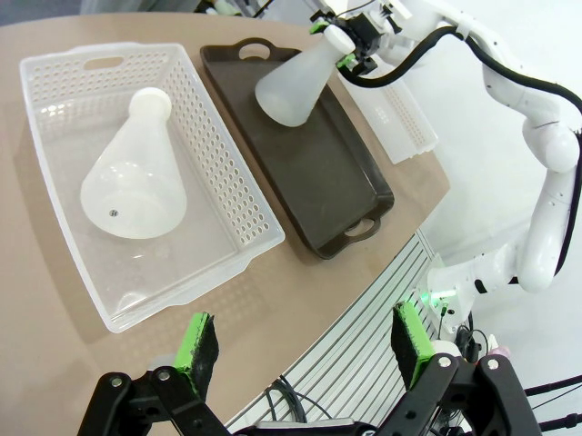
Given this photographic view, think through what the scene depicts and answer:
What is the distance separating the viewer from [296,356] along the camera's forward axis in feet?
1.335

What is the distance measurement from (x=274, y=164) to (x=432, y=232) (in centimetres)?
148.6

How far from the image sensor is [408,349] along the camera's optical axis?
111 millimetres

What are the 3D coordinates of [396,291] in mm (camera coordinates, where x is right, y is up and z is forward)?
(277, -179, 824)

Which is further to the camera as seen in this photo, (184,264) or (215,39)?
(215,39)

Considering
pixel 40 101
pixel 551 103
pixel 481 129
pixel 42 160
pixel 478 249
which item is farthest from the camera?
pixel 478 249

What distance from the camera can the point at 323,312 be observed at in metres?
0.462

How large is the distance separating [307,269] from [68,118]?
0.381 metres

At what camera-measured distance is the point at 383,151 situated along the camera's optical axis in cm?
75.8

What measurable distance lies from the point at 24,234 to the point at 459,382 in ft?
1.177

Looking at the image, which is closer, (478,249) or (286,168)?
(286,168)

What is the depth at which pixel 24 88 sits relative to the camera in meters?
0.225

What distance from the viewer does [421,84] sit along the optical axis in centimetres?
146.3

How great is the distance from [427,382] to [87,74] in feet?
1.370

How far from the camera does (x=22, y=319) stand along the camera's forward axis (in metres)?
0.224

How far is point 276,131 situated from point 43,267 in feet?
1.328

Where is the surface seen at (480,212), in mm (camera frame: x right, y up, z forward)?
(983, 56, 1514)

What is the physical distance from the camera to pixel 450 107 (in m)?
1.420

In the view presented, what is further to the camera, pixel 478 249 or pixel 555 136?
pixel 478 249

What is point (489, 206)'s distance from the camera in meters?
1.470

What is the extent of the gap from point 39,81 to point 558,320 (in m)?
2.042

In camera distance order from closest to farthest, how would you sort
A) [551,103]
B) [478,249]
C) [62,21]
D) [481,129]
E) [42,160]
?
[42,160], [62,21], [551,103], [481,129], [478,249]

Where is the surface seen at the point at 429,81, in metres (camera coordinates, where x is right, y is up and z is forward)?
(0.688, 0.702, 1.429)
